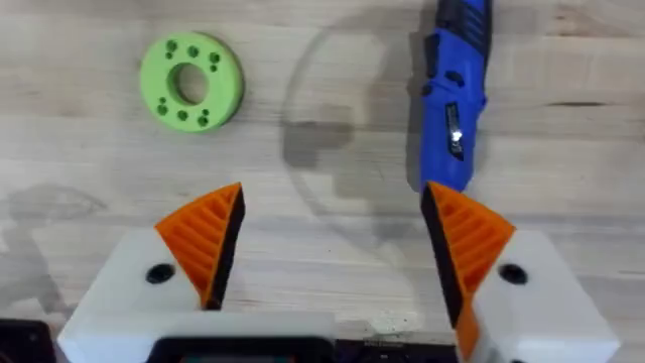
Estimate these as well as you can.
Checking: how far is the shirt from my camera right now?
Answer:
shirt not visible
